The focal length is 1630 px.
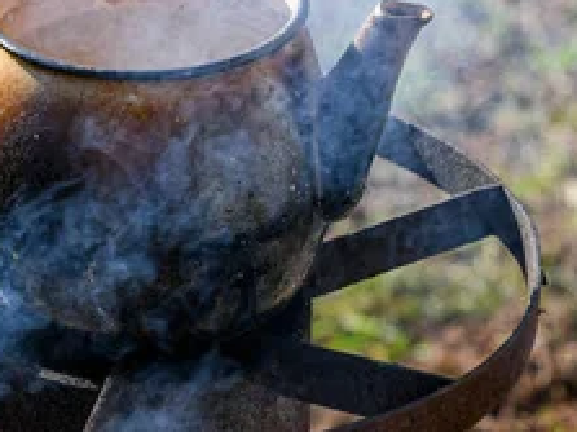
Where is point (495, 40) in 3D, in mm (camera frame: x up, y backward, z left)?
(449, -4165, -527)

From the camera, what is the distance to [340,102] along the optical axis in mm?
1709

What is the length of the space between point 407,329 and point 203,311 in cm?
174

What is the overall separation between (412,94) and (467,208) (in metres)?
2.16

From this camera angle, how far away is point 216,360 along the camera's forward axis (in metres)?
1.77

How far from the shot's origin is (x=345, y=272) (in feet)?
6.36

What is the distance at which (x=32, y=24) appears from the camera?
174 centimetres

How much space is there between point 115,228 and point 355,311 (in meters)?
1.83

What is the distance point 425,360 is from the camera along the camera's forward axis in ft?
10.8

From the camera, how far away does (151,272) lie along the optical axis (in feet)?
5.37

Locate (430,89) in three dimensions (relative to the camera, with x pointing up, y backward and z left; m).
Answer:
(0.31, -4.03, -0.35)

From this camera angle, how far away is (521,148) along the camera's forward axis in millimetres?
3837

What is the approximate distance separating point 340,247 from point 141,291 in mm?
354

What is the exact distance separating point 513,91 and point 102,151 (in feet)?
8.30

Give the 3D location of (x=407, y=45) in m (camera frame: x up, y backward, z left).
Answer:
(0.18, -1.71, -0.12)

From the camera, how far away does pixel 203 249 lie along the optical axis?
1.64 metres

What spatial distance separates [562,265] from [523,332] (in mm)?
1863

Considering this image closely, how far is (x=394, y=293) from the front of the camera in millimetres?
3458
